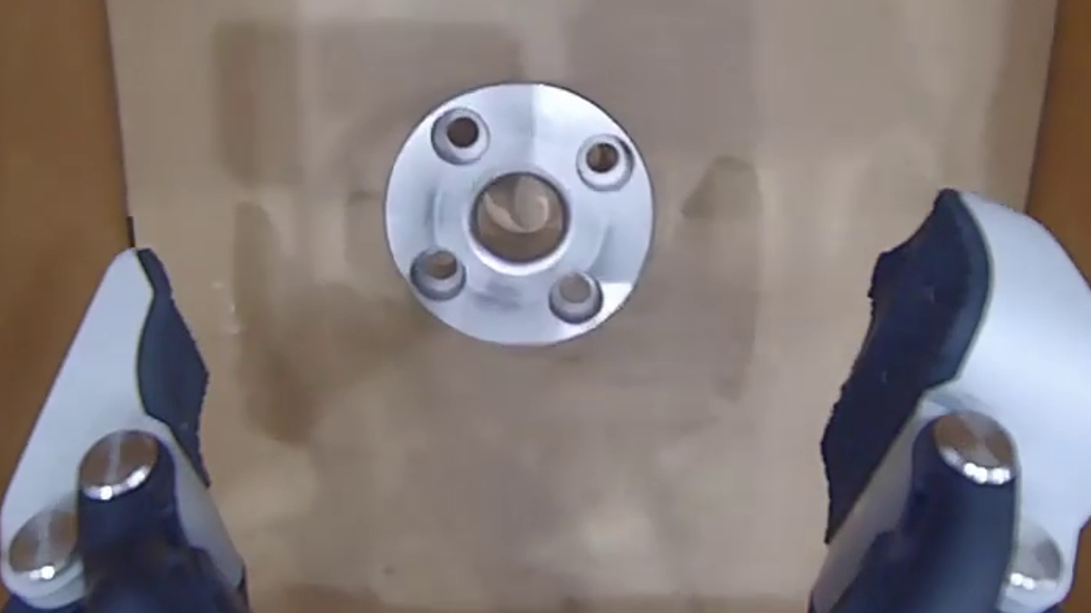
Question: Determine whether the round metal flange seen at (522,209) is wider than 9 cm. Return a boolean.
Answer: false

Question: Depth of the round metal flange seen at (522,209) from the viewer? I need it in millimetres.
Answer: 166 mm

